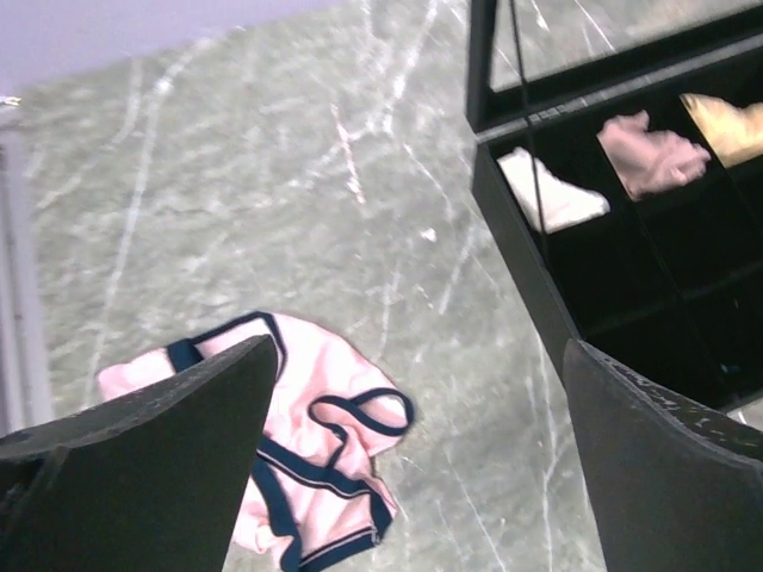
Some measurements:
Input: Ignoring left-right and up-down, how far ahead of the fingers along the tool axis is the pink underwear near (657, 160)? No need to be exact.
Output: 26 centimetres
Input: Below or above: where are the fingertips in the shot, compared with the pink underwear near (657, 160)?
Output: below
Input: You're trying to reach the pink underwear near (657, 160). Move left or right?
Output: right
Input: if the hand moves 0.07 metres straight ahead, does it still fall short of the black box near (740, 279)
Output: yes
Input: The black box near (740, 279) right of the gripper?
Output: yes
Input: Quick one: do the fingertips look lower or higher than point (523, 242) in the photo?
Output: lower
